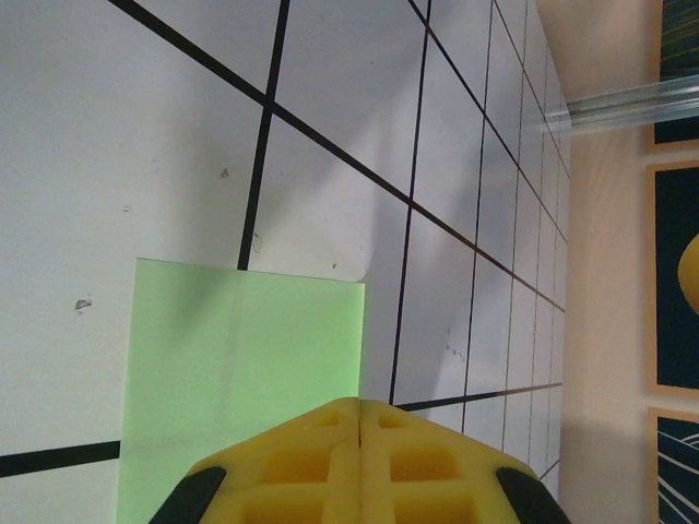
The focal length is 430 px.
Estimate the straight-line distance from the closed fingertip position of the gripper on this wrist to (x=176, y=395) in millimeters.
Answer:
47

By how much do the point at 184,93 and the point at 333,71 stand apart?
0.070m

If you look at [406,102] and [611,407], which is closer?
[406,102]

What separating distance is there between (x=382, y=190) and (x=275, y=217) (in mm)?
69

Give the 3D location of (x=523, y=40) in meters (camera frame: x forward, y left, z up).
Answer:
(0.410, -0.169, 0.214)

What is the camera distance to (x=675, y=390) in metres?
0.572

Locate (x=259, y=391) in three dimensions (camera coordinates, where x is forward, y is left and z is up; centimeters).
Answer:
(13.2, 2.7, -3.9)

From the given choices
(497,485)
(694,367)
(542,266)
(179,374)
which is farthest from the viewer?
(694,367)

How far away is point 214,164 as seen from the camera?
118 millimetres

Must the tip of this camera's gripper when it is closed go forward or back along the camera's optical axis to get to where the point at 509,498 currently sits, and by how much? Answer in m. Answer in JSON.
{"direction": "back", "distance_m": 0.037}

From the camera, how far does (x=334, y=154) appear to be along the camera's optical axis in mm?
164

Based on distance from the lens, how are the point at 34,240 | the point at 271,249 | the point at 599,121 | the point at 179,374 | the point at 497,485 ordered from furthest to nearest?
the point at 599,121, the point at 271,249, the point at 179,374, the point at 34,240, the point at 497,485

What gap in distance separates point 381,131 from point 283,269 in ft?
0.285

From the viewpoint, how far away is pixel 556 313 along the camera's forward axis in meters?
0.553

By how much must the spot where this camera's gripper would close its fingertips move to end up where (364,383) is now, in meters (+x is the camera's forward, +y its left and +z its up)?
(0.087, -0.006, -0.016)

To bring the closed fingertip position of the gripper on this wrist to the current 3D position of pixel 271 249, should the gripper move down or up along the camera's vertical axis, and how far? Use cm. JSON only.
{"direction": "up", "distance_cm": 3.9}

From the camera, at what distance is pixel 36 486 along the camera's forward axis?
0.084 m

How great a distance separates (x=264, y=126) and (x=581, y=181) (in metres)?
0.689

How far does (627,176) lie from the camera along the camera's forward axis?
65.6cm

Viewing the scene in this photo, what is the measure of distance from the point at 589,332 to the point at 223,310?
2.152ft

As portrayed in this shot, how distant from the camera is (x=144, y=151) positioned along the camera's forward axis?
102 millimetres

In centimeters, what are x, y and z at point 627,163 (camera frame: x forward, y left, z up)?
(65.9, -43.1, 15.6)

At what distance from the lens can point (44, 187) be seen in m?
0.085

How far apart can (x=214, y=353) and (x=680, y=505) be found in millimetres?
690

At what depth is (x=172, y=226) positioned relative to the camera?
10.8cm

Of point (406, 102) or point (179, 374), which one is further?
point (406, 102)

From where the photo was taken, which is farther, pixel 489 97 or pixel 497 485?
pixel 489 97
